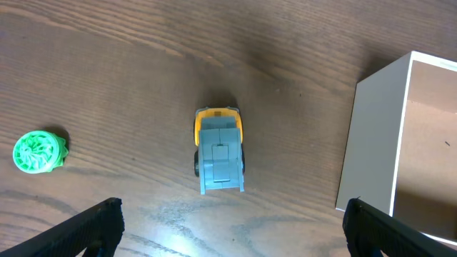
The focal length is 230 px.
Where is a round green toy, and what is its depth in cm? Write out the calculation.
Pixel: (40, 152)
Opposite edges: (40, 130), (40, 172)
Size in pixels = 172 - 130 = 42 px
Actual size ≈ 5.1 cm
Distance from the camera = focal length * actual size / size in pixels = 230 * 5.1 / 42 = 27.9 cm
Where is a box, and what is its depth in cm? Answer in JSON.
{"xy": [390, 182], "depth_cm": 22.7}
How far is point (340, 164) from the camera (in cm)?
32.5
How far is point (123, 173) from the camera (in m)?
0.305
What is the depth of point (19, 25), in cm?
33.0
